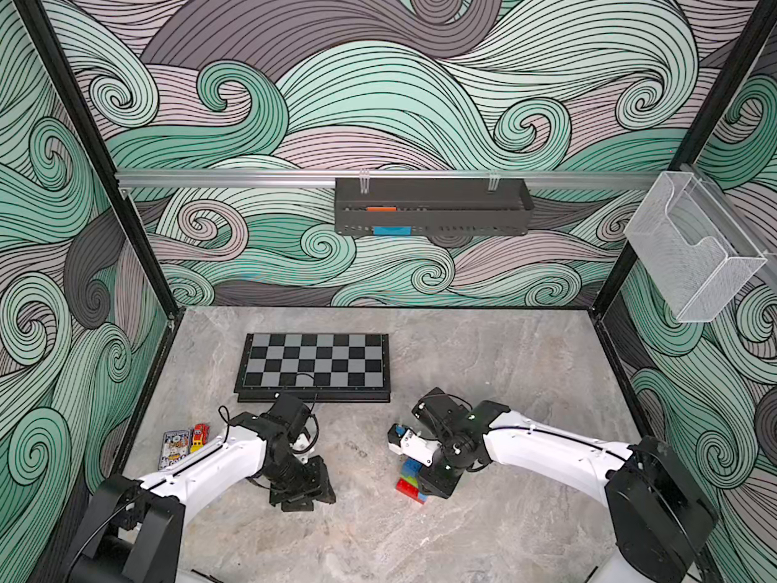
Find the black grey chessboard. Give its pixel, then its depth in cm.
(339, 367), 105.7 cm
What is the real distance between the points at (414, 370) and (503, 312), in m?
0.322
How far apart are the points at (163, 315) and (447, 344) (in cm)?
78.2
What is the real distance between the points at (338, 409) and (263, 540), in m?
0.316
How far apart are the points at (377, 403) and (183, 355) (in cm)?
51.1
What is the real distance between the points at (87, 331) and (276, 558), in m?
0.585
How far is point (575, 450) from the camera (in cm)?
52.4
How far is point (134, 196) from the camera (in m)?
1.019
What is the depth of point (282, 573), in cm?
80.9
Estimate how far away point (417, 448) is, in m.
0.798
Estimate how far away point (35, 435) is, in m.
0.765
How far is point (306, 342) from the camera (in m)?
1.113
